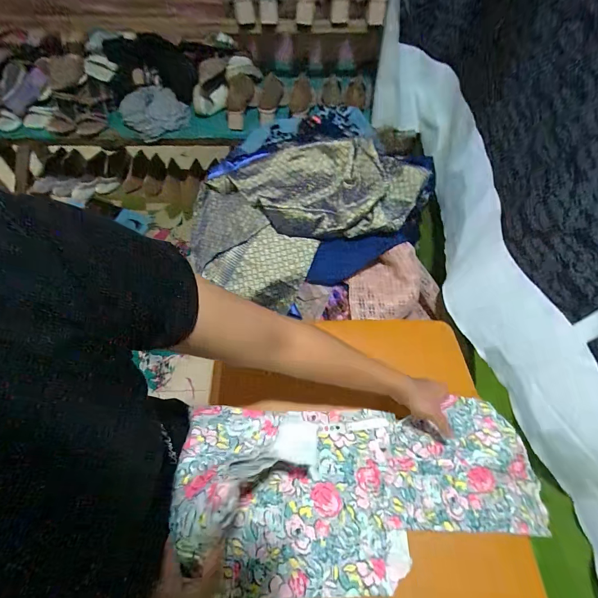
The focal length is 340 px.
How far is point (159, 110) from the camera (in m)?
1.042
